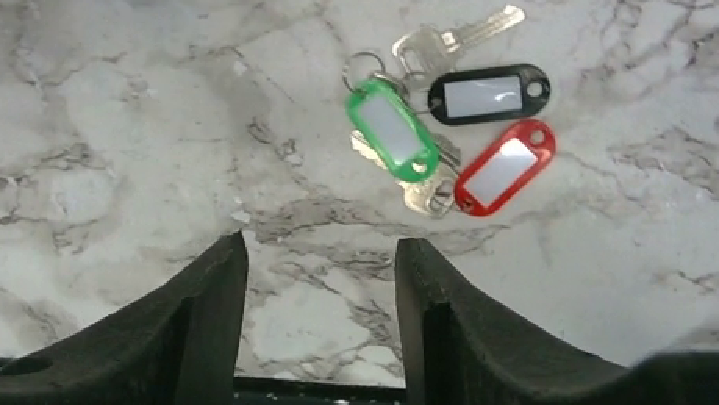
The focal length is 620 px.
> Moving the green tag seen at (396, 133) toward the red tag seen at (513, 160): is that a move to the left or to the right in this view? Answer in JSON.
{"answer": "right"}
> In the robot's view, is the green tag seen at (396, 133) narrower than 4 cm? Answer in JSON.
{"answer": true}
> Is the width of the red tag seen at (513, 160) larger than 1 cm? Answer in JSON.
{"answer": true}
